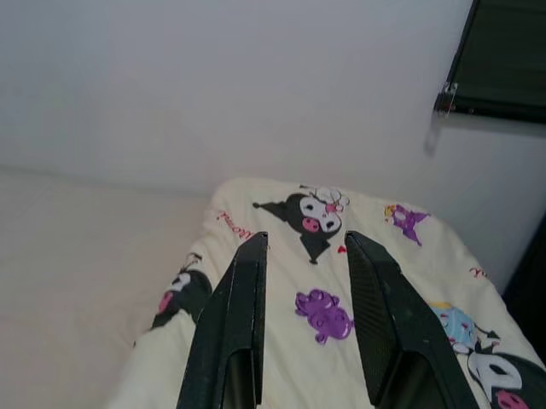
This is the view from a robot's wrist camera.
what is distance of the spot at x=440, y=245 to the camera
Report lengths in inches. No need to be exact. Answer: 31 in
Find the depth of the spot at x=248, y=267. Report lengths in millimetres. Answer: 85 mm
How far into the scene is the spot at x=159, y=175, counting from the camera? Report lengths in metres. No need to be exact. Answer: 0.94 m
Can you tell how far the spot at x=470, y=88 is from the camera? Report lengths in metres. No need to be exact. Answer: 0.81 m
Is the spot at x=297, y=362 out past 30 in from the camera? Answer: no
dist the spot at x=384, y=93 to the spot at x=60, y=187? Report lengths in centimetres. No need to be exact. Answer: 89 cm
